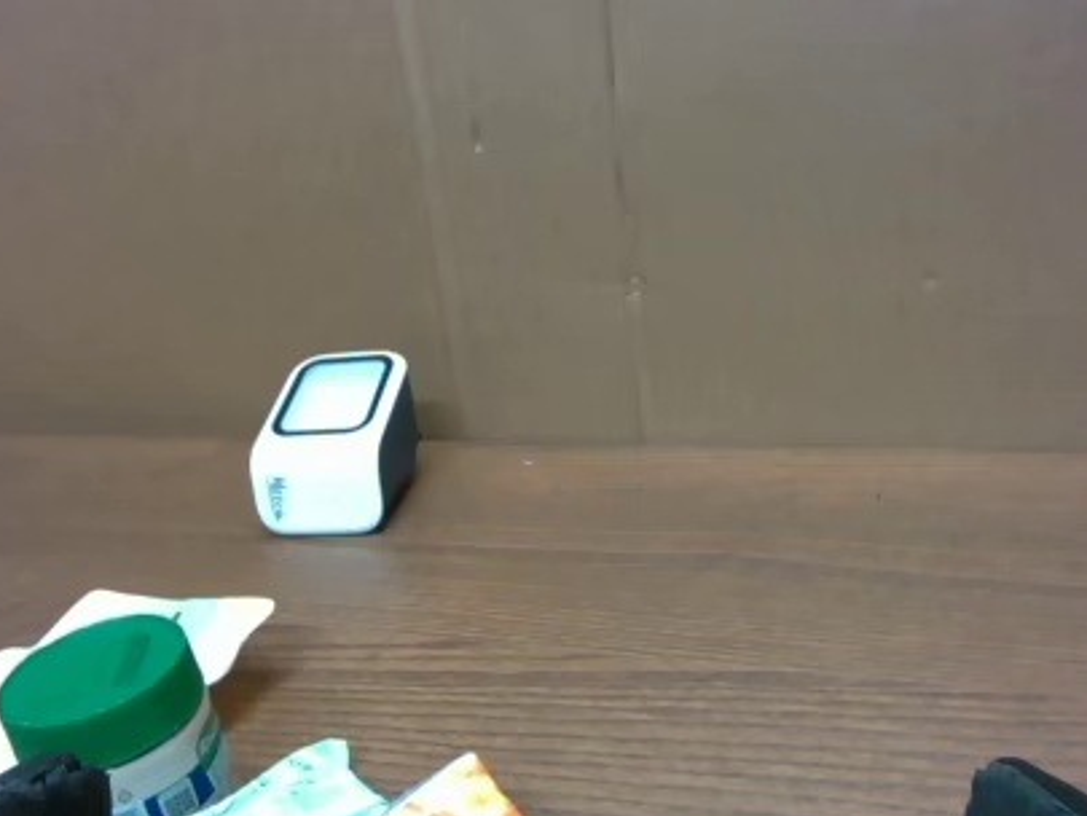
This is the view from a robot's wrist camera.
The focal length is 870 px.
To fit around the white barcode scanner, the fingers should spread 11.1 cm.
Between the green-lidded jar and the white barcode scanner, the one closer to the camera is the green-lidded jar.
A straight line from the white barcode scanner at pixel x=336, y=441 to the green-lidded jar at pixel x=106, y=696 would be 28.0 cm long.
